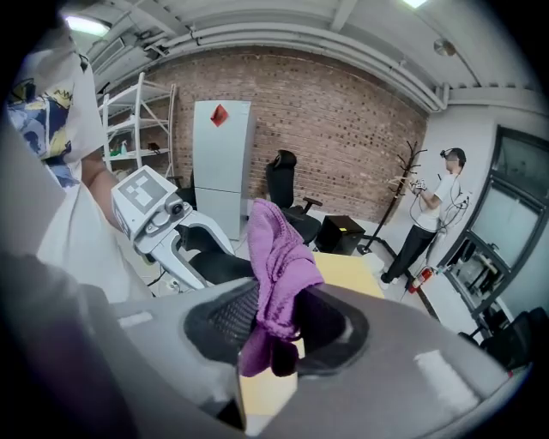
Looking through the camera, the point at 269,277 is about 0.09 metres away.
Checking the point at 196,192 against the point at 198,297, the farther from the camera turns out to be the point at 196,192.
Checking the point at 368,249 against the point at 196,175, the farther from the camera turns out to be the point at 368,249.
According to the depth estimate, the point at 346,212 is 1.99 metres from the camera.
